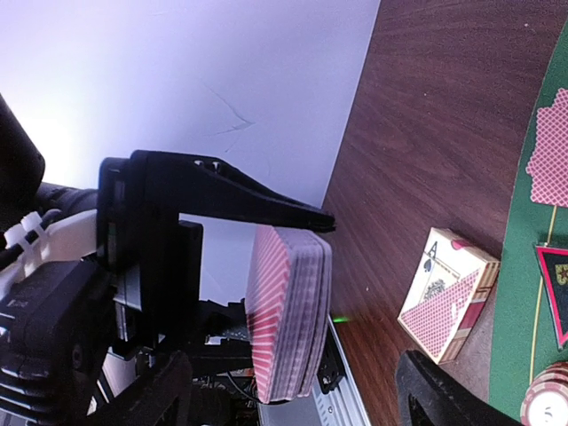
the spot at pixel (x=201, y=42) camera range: 16.0 in
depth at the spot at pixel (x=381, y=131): 13.9 in
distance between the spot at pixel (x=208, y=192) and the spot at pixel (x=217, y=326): 3.5 in
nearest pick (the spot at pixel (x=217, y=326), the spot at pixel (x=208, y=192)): the spot at pixel (x=208, y=192)
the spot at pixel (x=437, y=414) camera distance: 2.6 in
